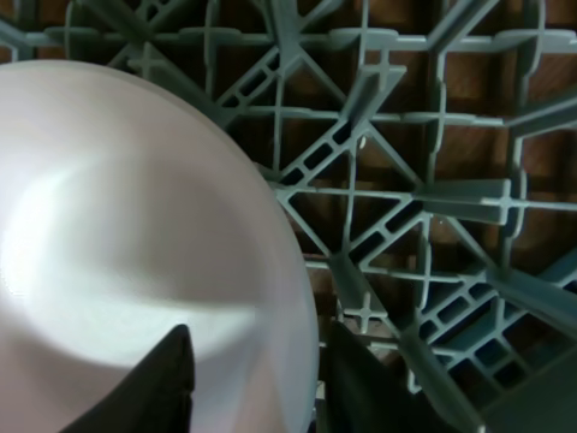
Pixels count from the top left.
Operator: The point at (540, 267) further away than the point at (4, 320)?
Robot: Yep
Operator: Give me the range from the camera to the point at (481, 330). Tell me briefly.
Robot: Depth: 198 millimeters.
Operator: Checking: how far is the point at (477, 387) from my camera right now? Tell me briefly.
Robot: Looks like 202 millimeters.
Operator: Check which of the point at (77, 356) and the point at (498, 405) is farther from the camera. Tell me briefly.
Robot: Farther: the point at (498, 405)
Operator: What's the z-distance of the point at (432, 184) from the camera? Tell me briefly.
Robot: 184 millimeters or so.
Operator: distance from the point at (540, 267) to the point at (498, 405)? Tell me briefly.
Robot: ~71 millimeters
